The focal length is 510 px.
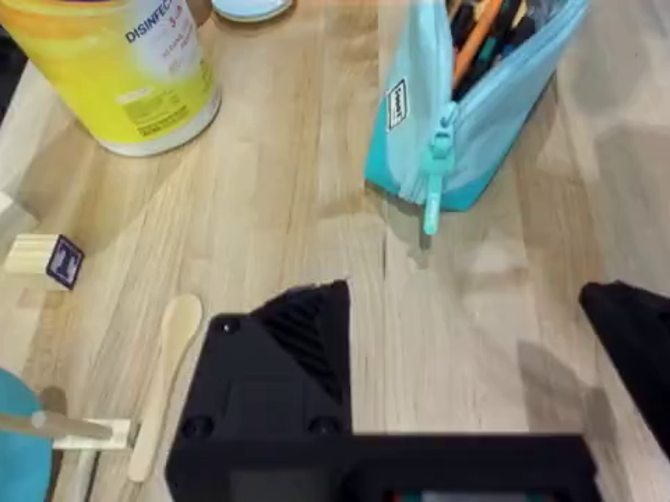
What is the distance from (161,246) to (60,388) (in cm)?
10.8

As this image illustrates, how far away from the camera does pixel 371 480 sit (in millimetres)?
103

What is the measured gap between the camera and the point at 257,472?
0.353 ft

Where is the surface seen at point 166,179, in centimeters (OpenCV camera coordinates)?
(-12.5, -5.3, 38.3)

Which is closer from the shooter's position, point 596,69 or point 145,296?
point 145,296

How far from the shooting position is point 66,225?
37.5 centimetres

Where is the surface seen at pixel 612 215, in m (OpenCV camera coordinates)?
(0.180, -0.023, 0.324)

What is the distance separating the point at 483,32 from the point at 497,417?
26.3cm

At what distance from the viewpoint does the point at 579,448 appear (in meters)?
0.103

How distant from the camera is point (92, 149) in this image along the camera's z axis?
0.407 meters

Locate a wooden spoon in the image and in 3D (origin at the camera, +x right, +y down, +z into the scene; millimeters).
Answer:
(168, 377), at (-100, 76, 309)

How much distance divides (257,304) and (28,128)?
26.3 cm

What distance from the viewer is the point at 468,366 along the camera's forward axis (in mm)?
291

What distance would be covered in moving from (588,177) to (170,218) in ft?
0.954

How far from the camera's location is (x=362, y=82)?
405 millimetres

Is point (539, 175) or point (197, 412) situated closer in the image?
point (197, 412)

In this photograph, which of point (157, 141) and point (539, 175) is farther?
point (157, 141)

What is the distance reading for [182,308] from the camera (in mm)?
329
